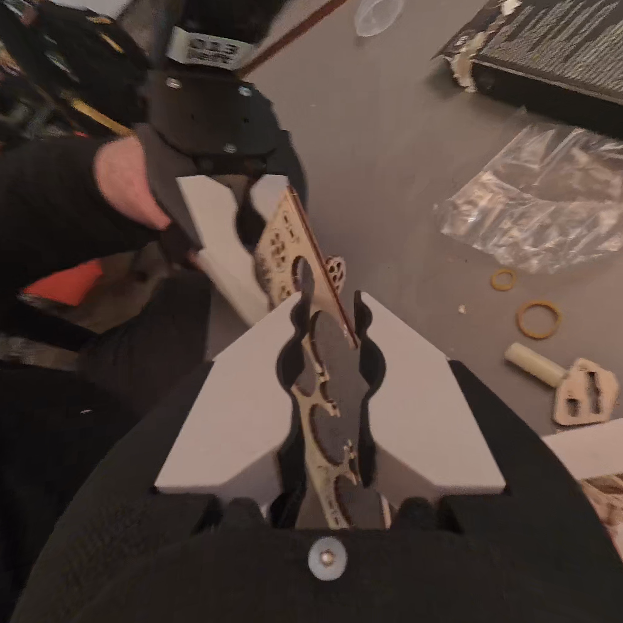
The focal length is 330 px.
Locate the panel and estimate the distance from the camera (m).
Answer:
[283, 239], 0.167 m

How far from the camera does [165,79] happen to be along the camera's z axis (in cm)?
19.2

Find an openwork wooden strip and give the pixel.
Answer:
[308, 428]

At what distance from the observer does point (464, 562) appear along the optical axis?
1.81 inches

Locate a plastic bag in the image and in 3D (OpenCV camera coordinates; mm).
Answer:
(559,204), at (136, -58, 177)

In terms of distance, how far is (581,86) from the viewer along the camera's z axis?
0.563 ft

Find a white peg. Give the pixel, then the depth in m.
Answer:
[572, 390], 0.145 m

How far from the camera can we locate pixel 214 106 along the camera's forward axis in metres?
0.200

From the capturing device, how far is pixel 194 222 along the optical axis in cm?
18.3

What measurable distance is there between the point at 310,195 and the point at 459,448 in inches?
10.58

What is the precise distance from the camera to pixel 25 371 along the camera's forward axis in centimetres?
31.6

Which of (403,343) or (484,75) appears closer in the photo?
(403,343)

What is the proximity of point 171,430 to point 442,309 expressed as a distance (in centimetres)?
16.6

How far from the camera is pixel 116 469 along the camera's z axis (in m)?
0.067

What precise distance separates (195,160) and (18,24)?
1.372m

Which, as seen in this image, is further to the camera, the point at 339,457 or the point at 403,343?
the point at 339,457

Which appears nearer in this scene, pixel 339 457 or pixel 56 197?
pixel 339 457

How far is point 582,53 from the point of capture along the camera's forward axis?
17.7cm

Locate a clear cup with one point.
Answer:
(378,10)

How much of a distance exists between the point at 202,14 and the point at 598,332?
0.229m

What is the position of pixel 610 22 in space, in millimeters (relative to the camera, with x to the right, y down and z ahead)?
(159, -152, 174)

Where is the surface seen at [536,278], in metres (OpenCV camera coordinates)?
(0.121, -0.017, 0.173)
